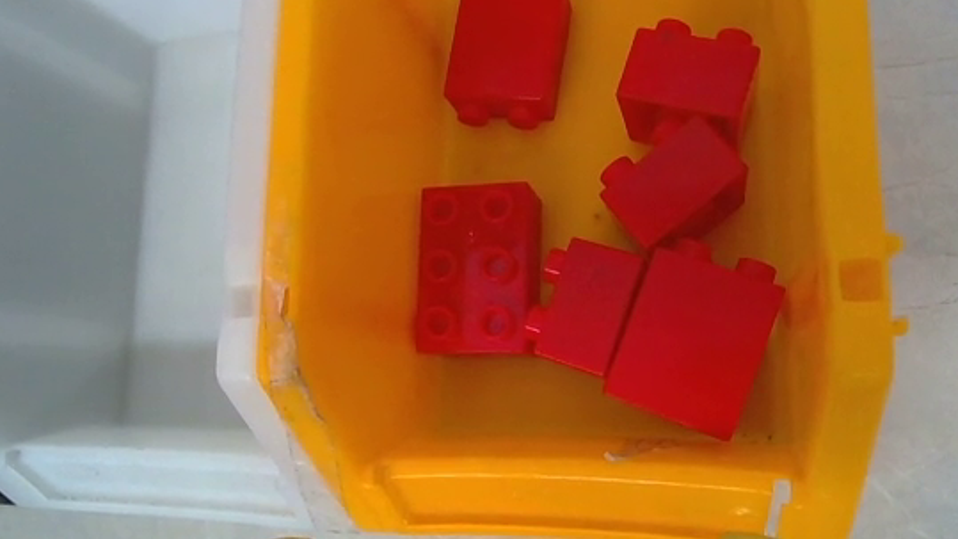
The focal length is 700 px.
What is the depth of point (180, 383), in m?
0.24
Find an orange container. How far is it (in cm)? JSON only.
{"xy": [566, 495], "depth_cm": 16.4}
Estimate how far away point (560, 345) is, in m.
0.18
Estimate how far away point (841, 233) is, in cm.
12.1
